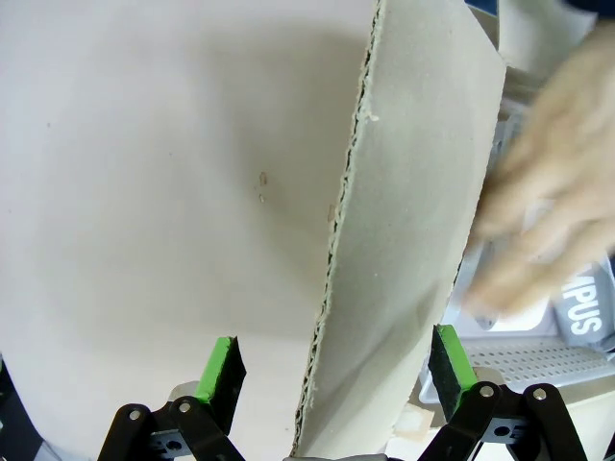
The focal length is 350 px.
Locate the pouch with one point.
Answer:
(585,308)

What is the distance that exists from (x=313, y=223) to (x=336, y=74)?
4.46 inches

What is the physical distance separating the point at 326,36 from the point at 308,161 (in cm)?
9.4

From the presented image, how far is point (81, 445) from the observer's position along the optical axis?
0.36 meters

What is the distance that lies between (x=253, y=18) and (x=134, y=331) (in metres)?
0.28

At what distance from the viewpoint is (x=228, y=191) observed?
25.5 centimetres

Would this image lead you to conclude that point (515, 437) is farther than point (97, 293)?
No

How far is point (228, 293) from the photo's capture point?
0.929 ft

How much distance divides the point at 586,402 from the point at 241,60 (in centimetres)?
44.9

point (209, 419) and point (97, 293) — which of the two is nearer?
point (209, 419)

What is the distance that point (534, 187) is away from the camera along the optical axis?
0.15 meters

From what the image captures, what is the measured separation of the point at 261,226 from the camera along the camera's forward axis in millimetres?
266

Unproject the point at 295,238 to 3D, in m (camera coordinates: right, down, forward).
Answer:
(-0.009, 0.002, 0.271)

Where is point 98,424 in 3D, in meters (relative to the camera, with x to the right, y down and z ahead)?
(-0.264, 0.238, 0.339)

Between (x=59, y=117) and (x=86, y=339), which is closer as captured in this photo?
(x=59, y=117)

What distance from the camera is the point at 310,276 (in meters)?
0.28

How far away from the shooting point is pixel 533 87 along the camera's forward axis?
0.16 m

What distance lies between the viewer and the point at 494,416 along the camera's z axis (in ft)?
0.27
